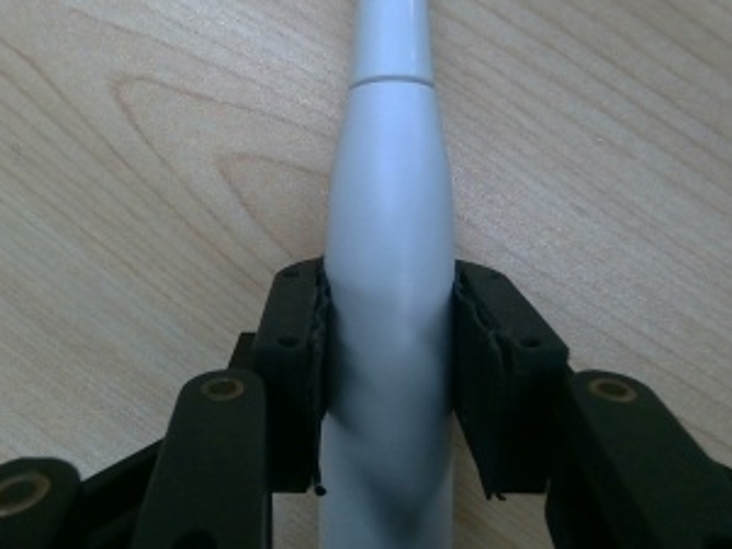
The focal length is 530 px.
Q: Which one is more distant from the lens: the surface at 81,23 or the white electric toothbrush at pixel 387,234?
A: surface at 81,23
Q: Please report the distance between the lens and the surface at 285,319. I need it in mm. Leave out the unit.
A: 76
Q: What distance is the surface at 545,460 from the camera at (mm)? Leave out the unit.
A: 75
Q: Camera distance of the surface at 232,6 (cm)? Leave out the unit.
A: 10.9
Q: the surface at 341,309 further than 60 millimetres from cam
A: yes
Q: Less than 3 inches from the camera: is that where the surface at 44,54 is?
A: no
